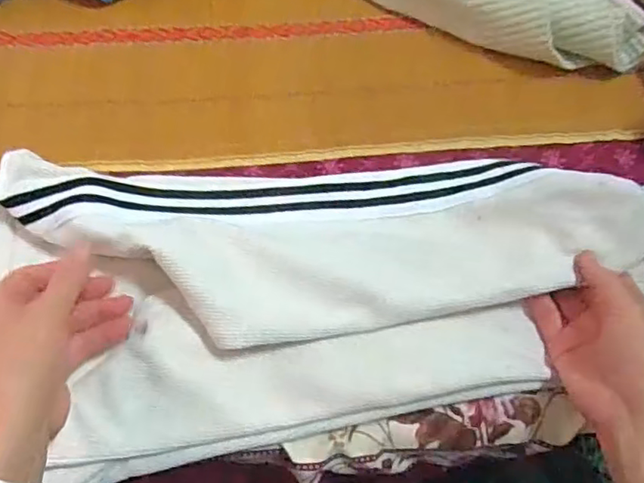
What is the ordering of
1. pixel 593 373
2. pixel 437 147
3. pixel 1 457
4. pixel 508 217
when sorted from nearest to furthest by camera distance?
pixel 1 457 → pixel 593 373 → pixel 508 217 → pixel 437 147

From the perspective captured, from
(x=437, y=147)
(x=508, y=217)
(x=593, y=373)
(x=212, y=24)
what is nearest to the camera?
(x=593, y=373)

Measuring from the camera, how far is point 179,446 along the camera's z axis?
0.422 metres

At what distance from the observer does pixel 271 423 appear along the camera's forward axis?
0.429 m

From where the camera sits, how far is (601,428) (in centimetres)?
40.7

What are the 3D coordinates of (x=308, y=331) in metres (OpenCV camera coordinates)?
(-0.010, 0.066, 0.439)

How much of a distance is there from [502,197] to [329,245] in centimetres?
14.3

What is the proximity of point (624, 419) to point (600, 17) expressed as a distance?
14.00 inches

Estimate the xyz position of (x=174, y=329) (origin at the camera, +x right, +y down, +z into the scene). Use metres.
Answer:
(-0.107, 0.064, 0.431)

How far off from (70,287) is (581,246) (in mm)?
368

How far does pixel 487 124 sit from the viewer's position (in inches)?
21.55

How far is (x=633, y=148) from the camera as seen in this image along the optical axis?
21.42 inches

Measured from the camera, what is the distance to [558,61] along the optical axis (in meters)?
0.553

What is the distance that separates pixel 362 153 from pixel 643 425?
29.2 cm

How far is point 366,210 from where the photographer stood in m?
0.493

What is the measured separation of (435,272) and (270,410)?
16.2 centimetres

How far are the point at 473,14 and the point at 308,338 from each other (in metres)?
0.336

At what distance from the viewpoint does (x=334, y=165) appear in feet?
1.690

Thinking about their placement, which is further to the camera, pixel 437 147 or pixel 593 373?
pixel 437 147

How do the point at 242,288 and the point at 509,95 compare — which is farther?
the point at 509,95

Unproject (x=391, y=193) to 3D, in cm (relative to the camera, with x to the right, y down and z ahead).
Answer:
(5.7, -3.9, 49.9)

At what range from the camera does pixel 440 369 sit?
436 millimetres

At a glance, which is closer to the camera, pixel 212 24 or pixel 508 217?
pixel 508 217
